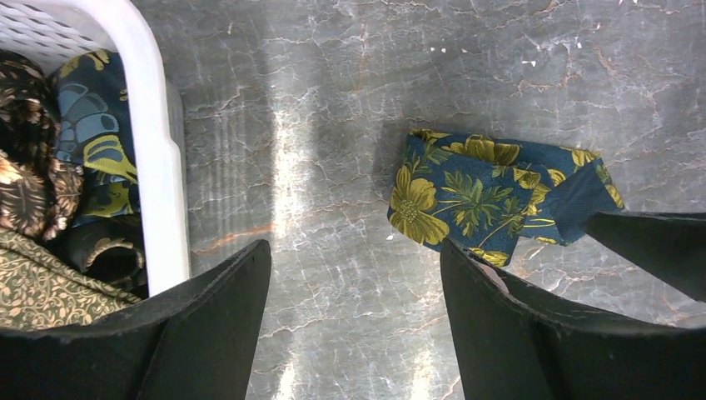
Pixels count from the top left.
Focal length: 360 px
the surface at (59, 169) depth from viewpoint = 208 mm
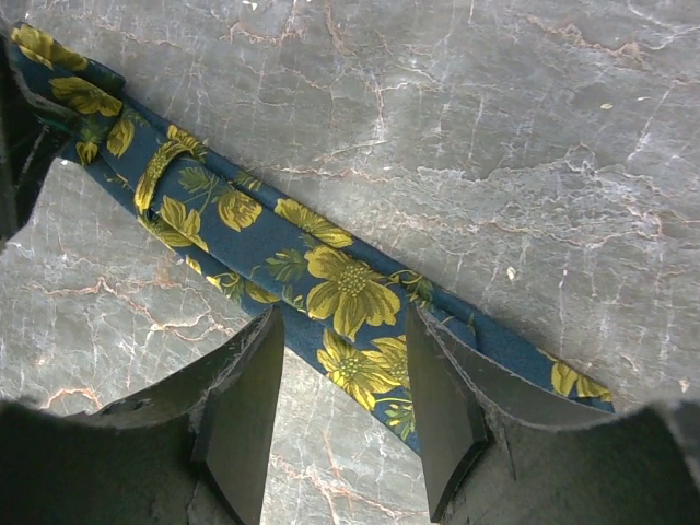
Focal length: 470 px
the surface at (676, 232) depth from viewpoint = 174 mm
